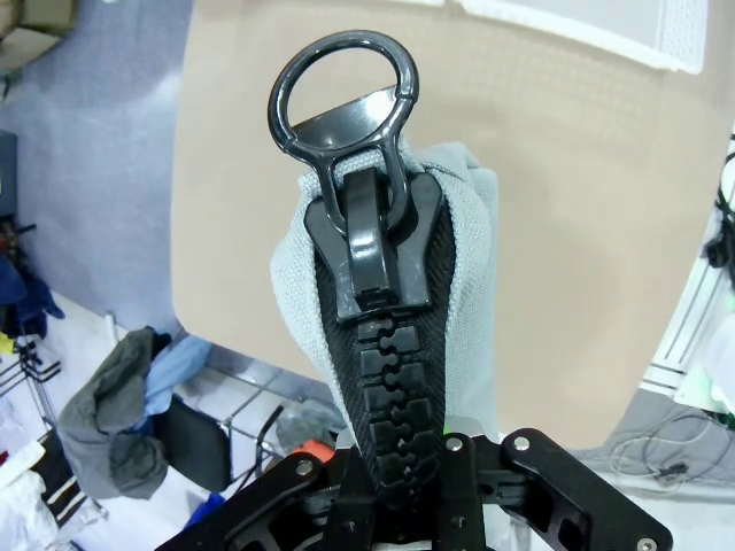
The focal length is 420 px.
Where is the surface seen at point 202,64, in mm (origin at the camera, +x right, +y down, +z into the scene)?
(-190, -247, 403)

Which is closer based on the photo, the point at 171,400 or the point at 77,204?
the point at 171,400

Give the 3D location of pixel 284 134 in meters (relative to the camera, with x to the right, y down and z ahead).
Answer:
(-0.022, -0.038, 0.102)

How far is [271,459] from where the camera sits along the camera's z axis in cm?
180.8

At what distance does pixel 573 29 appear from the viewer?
24.6 cm

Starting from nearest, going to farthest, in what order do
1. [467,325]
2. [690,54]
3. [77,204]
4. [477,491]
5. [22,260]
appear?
[477,491] < [467,325] < [690,54] < [77,204] < [22,260]

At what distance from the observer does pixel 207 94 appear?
415 millimetres

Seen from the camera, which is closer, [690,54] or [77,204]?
[690,54]

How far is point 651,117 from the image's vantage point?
1.014ft

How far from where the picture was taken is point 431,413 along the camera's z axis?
0.293ft

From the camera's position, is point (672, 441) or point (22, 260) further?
point (22, 260)

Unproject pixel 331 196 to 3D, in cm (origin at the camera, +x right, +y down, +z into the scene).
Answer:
(-1.0, -2.1, 10.1)

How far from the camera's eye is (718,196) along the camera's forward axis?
39.9cm

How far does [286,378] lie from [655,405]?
4.980 ft

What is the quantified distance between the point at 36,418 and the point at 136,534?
4.722 feet

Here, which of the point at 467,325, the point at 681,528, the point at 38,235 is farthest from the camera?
the point at 38,235

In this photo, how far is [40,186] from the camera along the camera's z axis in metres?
1.808

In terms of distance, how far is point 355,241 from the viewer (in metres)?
0.091

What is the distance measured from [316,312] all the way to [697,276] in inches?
23.37

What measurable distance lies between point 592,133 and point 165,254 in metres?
1.748

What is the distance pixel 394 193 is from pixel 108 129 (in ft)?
6.545

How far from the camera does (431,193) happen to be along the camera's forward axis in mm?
102

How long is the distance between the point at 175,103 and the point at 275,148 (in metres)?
1.332
